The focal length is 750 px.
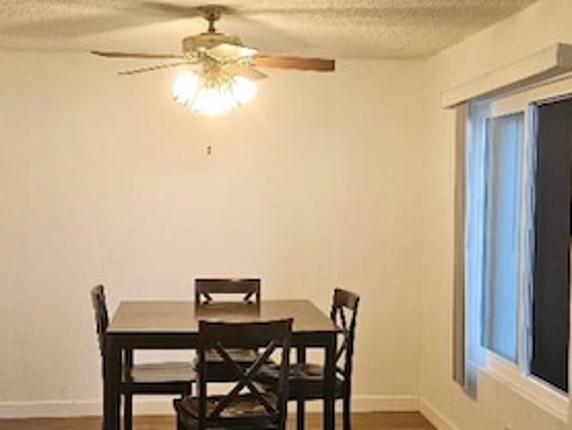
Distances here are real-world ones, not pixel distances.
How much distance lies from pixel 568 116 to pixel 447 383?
1939 mm

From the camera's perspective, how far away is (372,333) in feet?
17.2

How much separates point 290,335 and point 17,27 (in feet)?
7.77

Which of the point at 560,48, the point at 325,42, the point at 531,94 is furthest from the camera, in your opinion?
the point at 325,42

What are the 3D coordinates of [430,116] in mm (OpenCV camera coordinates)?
(979, -666, 5105)

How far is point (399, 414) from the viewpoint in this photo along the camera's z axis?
16.9 ft

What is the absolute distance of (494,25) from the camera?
157 inches

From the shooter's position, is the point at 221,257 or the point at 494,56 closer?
the point at 494,56

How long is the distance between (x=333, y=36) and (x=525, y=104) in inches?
45.3

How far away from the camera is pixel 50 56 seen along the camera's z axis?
4.91 meters

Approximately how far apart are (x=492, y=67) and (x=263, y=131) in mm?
1695

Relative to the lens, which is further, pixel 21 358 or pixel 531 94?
pixel 21 358

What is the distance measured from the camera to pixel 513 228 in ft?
13.6

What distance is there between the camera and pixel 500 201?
428 cm

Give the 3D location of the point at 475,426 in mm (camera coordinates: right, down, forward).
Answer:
(1071, 1196, 4256)

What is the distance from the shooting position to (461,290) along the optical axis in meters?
4.47

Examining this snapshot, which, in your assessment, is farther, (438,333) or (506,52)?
(438,333)

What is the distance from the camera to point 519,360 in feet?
12.9

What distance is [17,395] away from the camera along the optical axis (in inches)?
195

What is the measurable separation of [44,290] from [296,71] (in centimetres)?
226

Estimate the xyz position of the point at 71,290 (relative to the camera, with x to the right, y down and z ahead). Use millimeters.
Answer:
(-1449, 508, 4995)

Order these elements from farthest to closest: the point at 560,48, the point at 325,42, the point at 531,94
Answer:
the point at 325,42, the point at 531,94, the point at 560,48

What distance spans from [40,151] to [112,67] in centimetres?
74
